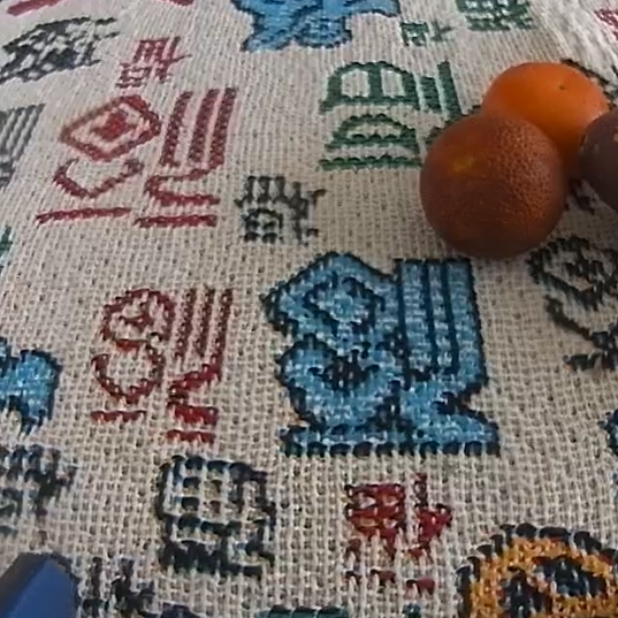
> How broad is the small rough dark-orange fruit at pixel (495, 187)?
It's about 3 centimetres across.
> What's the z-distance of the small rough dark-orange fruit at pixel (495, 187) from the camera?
The camera is 14 centimetres from the small rough dark-orange fruit at pixel (495, 187).
